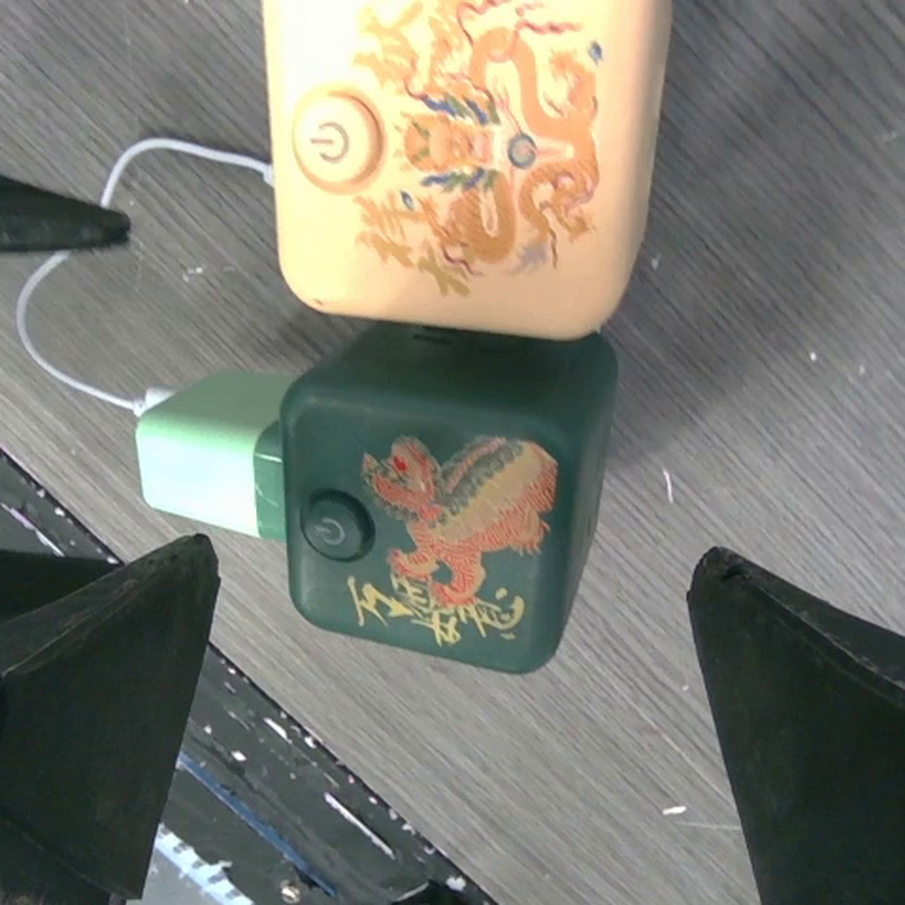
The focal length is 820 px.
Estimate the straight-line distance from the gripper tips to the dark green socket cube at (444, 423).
27mm

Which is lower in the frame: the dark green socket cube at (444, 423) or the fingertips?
the fingertips

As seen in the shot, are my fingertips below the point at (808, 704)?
no

